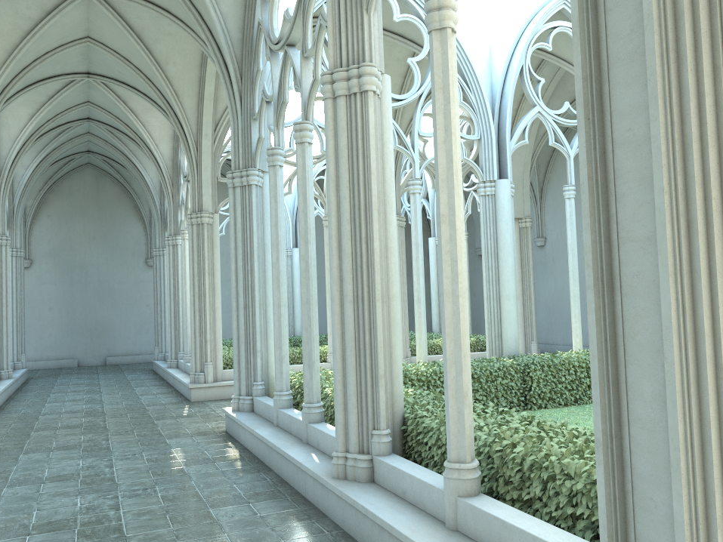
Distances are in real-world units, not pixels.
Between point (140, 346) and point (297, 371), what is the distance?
13.0m

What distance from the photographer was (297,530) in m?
5.71

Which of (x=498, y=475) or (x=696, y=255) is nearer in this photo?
(x=696, y=255)

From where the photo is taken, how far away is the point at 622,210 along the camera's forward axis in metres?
2.84

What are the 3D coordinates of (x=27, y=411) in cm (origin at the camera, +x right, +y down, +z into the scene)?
(-684, 287, 1366)

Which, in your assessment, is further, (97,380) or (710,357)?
(97,380)

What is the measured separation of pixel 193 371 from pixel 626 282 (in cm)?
1281

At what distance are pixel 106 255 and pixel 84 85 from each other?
10148 millimetres

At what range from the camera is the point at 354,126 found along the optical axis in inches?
239

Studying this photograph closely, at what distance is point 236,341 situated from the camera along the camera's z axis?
1032cm

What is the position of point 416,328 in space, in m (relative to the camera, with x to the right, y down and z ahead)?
(0.95, 0.99, 11.54)

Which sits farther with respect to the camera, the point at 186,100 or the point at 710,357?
the point at 186,100

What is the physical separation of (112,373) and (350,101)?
60.1 feet

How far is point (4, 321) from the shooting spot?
17.2 m

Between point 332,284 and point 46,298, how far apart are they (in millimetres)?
22156

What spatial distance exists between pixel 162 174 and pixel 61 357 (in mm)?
10194

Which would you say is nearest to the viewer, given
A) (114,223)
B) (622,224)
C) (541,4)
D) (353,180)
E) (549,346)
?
(622,224)

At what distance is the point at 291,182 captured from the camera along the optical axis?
51.5 ft

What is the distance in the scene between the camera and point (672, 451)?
99.2 inches

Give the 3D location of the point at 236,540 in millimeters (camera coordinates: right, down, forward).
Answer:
(-1036, 2225, 5522)

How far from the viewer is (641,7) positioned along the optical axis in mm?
2732

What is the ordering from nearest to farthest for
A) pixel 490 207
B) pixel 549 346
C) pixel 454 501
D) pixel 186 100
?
pixel 454 501
pixel 490 207
pixel 186 100
pixel 549 346

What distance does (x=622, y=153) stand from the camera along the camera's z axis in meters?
2.84
